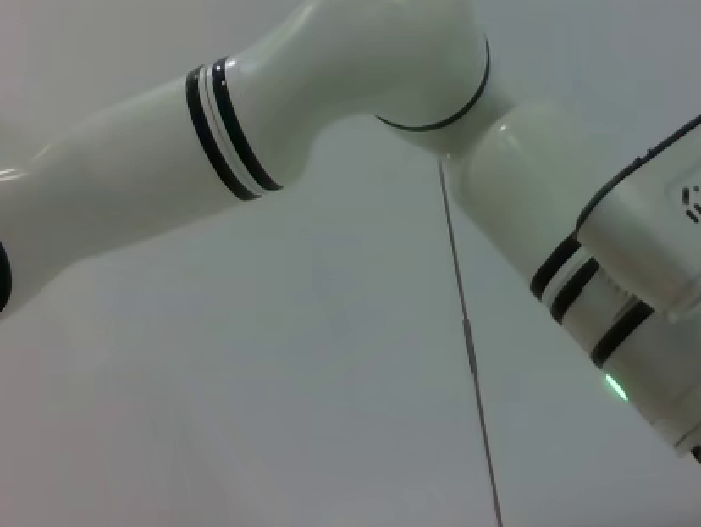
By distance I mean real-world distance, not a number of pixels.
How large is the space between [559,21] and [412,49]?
447 millimetres

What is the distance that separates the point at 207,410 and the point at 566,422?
295mm

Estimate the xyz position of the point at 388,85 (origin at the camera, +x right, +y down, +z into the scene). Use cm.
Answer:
(1.5, -7.1, 41.0)

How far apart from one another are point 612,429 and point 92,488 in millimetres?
426

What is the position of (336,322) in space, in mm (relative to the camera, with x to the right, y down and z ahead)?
(-12, 48, 832)

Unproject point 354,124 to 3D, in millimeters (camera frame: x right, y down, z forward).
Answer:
(3, -110, 815)

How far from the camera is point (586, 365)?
838 mm

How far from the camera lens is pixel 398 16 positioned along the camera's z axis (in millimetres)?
398

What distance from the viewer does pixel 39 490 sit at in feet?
2.775

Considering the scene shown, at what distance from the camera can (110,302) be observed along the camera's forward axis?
0.828 metres

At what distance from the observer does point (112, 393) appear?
2.746 ft

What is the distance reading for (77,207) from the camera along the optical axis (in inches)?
17.38

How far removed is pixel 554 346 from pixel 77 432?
390 millimetres

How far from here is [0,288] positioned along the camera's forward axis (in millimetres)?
446

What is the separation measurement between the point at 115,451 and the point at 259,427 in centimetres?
11.5

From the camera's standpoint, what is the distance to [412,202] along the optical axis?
0.822 meters

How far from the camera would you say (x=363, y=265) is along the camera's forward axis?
0.827m

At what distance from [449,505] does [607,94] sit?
14.25 inches
